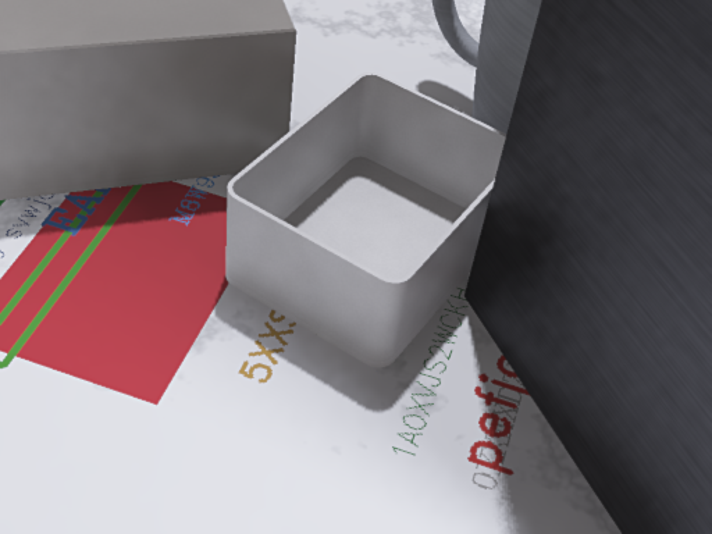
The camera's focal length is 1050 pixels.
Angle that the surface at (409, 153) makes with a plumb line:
0 degrees
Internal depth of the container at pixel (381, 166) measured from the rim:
4.3 centimeters
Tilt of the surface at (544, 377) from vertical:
0 degrees
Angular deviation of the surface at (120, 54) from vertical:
0 degrees
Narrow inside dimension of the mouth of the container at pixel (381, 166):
7.1 centimeters
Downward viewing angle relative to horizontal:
46 degrees
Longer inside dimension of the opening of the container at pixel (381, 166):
9.1 centimeters
